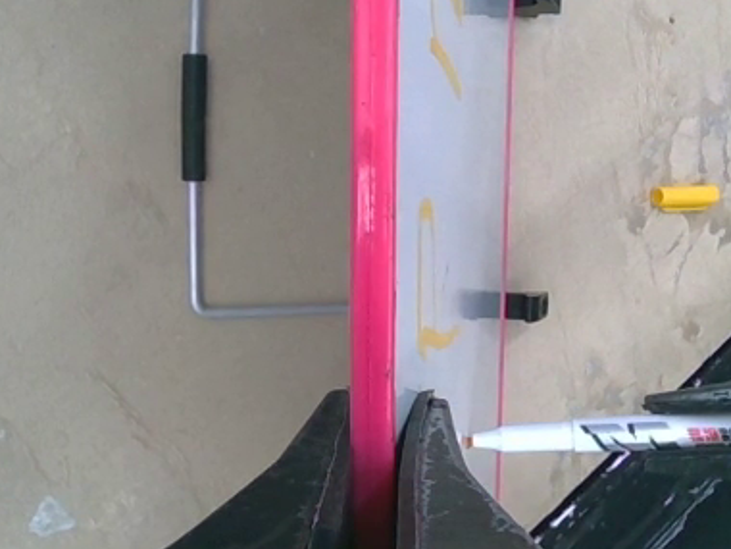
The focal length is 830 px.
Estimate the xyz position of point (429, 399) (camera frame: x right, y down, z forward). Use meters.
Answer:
(0.011, 0.021, 0.136)

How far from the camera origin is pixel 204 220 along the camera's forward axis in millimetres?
362

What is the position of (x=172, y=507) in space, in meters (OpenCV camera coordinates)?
(-0.084, 0.102, 0.371)

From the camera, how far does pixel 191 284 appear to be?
1.190 feet

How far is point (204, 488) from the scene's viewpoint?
375 mm

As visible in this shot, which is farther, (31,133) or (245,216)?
(245,216)

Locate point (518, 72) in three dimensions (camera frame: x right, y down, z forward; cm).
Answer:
(7.8, -10.3, 41.6)

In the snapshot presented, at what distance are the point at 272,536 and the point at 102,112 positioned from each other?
0.951 feet

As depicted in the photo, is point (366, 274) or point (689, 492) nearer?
point (366, 274)

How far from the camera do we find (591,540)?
1.517ft

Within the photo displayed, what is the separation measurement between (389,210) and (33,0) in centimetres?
27.2

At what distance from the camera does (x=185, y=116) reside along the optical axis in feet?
1.16

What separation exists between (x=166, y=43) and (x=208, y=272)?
0.319 feet

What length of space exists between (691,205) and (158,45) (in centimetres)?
29.8

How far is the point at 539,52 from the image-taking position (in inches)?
16.43

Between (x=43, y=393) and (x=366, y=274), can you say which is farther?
(x=43, y=393)

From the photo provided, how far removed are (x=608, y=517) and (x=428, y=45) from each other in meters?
0.40

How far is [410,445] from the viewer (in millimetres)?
113

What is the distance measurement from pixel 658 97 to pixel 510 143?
100 millimetres

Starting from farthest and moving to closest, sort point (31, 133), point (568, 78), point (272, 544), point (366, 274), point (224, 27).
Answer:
point (568, 78)
point (224, 27)
point (31, 133)
point (366, 274)
point (272, 544)

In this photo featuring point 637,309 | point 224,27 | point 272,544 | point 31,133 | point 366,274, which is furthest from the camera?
point 637,309

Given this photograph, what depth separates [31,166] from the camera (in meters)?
0.33

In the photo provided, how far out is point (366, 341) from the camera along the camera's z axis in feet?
0.37
